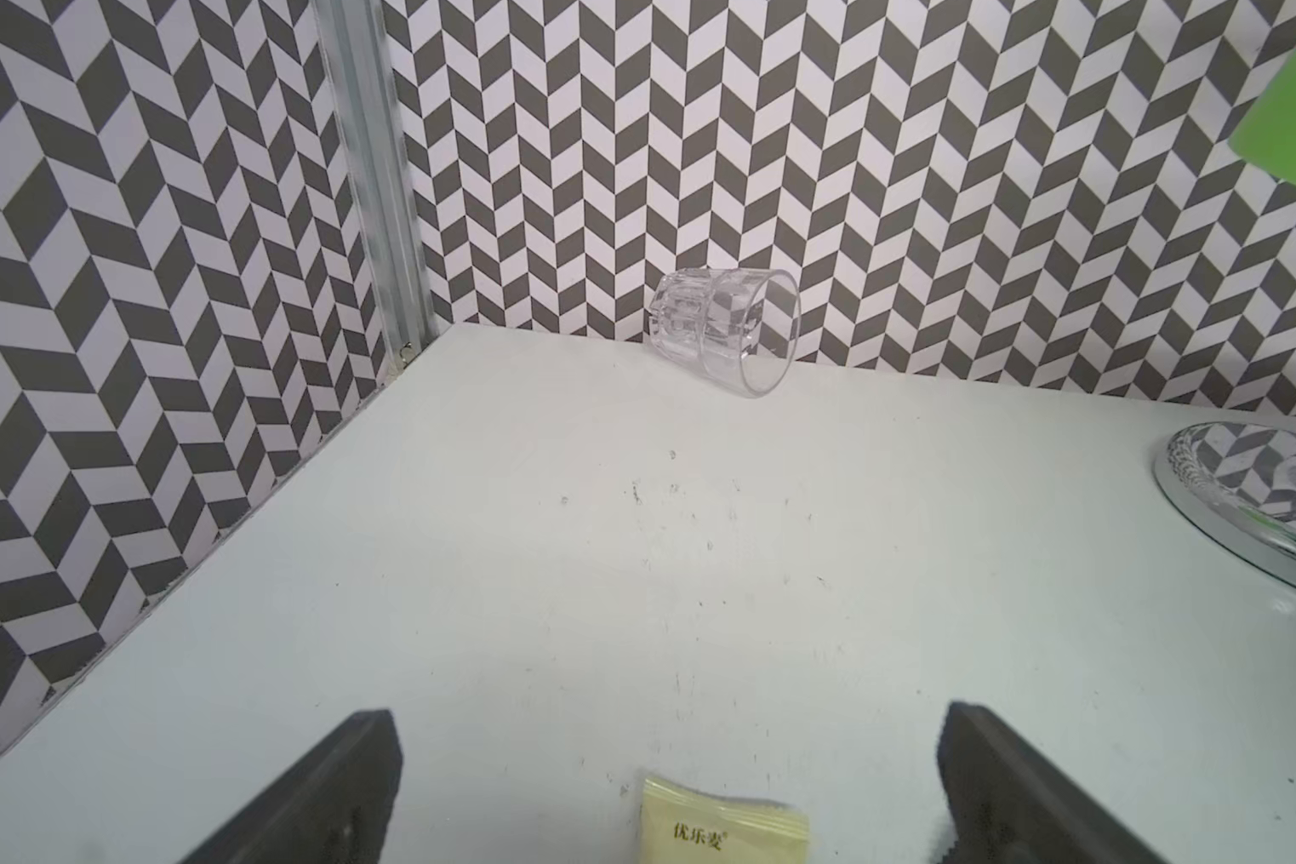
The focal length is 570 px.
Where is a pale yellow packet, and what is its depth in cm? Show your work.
Location: (727, 827)
Edges: (638, 822), (808, 827)
Size in the image = √((808 - 638)² + (827 - 822)²) = 170 px
Physical size ≈ 6.0 cm
Distance from the camera = focal length × physical size / size in the image = 570 × 6.0 / 170 = 20.1 cm
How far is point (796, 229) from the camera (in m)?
0.471
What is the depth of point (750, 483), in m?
0.365
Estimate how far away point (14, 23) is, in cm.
24.0
